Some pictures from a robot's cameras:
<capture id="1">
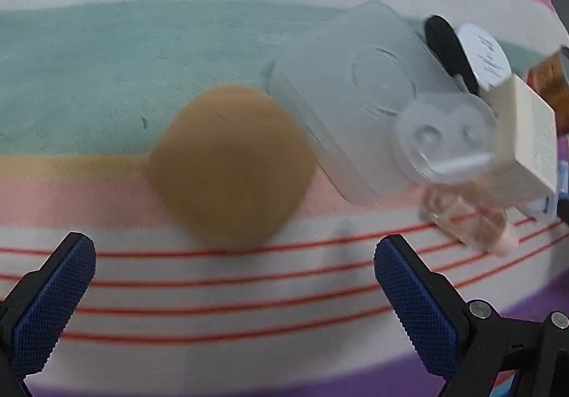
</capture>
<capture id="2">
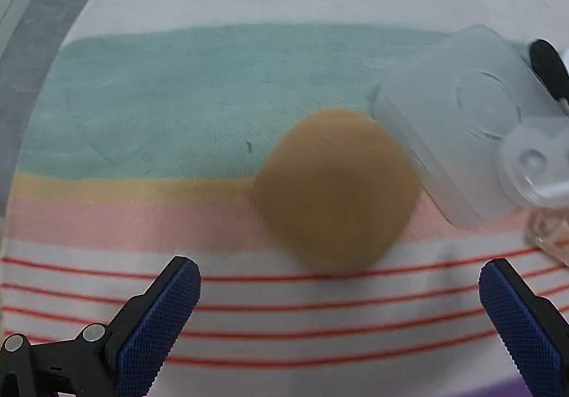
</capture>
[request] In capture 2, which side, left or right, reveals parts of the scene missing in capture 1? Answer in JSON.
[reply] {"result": "left"}
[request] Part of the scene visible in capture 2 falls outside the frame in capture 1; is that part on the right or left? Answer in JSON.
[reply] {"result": "left"}
